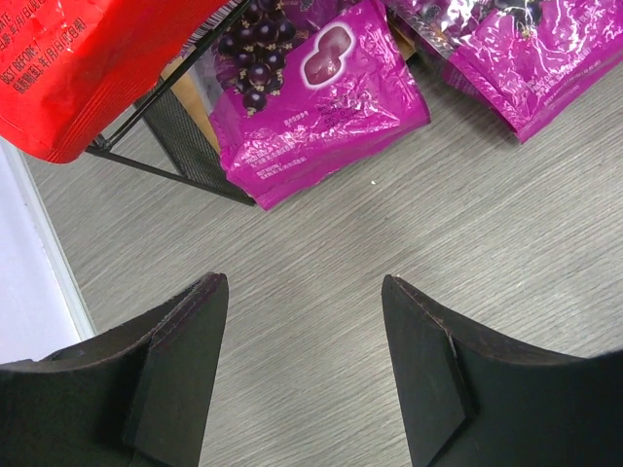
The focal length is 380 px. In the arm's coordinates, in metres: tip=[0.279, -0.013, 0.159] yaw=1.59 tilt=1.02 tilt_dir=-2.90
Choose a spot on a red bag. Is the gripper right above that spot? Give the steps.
Red bag: pixel (79, 58)
Going straight down, the gripper lands at: (370, 278)
Error right in the image ≈ -0.048 m
Error up in the image ≈ 0.067 m
Image right, in the arm's axes = (cos(yaw), sin(yaw)) = (cos(1.59), sin(1.59)) = (-0.019, 1.000)
Image up, in the arm's axes = (-sin(yaw), cos(yaw)) = (-1.000, -0.019)
Move = error right × image right + error up × image up = -0.048 × (-0.019, 1.000) + 0.067 × (-1.000, -0.019) = (-0.066, -0.049) m
Target = tip + move = (0.279, -0.013) + (-0.066, -0.049) = (0.213, -0.062) m
Length of the move = √((-0.066)² + (-0.049)²) = 0.082 m
Lined up (within 0.02 m)? 0.082 ≥ 0.02, so no
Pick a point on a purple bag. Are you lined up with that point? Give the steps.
Purple bag: pixel (310, 111)
Going straight down, the gripper lands at: (370, 278)
Error right in the image ≈ -0.021 m
Error up in the image ≈ 0.101 m
Image right, in the arm's axes = (cos(yaw), sin(yaw)) = (cos(1.59), sin(1.59)) = (-0.019, 1.000)
Image up, in the arm's axes = (-sin(yaw), cos(yaw)) = (-1.000, -0.019)
Move = error right × image right + error up × image up = -0.021 × (-0.019, 1.000) + 0.101 × (-1.000, -0.019) = (-0.101, -0.023) m
Target = tip + move = (0.279, -0.013) + (-0.101, -0.023) = (0.178, -0.036) m
Length of the move = √((-0.101)² + (-0.023)²) = 0.104 m
Lined up (within 0.02 m)? 0.104 ≥ 0.02, so no
